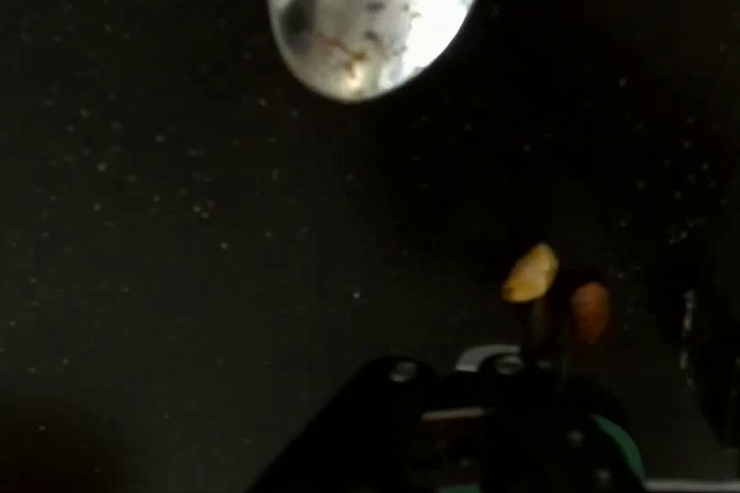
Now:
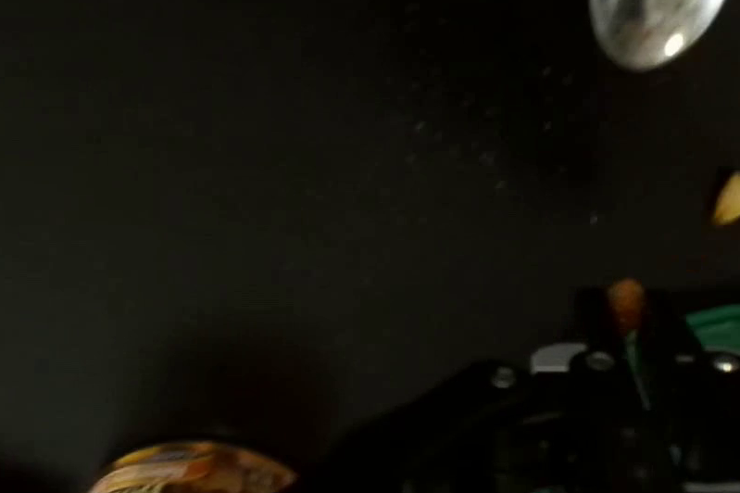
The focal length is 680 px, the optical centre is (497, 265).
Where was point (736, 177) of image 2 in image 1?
[538, 250]
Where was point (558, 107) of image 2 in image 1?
[283, 151]
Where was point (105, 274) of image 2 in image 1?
out of view
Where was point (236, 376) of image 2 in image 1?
out of view
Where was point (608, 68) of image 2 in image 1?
[342, 104]
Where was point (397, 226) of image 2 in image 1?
[97, 295]
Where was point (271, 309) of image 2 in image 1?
out of view
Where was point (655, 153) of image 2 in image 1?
[425, 215]
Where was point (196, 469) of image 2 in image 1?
out of view
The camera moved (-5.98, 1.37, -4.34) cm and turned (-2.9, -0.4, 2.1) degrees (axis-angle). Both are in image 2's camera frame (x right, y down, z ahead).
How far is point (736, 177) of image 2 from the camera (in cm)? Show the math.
Same point in image 1: (538, 250)
Lens distortion: small
With the camera's turn undone = (538, 250) rotated by (2.9, 0.4, -2.1) degrees = (542, 214)
Shift in x = 542 − 736 = -194 px
Pixels from centre = 542 − 497 = 45 px
Depth = (focal length × move right − pixels from centre × move ahead) / shift = (680 × (-5.98) − 45 × (-4.34)) / (-194) = (-4066.4 − (-195.3)) / (-194) = -3871.1 / (-194) = 20.0 cm
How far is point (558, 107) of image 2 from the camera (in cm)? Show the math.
Same point in image 1: (283, 151)
Lens distortion: small
With the camera's turn undone = (283, 151) rotated by (2.9, 0.4, -2.1) degrees = (281, 124)
Shift in x = 281 − 558 = -277 px
Pixels from centre = 281 − 497 = -216 px
Depth = (focal length × move right − pixels from centre × move ahead) / shift = (680 × (-5.98) − (-216) × (-4.34)) / (-277) = (-4066.4 − 937.44) / (-277) = -5003.84 / (-277) = 18.1 cm
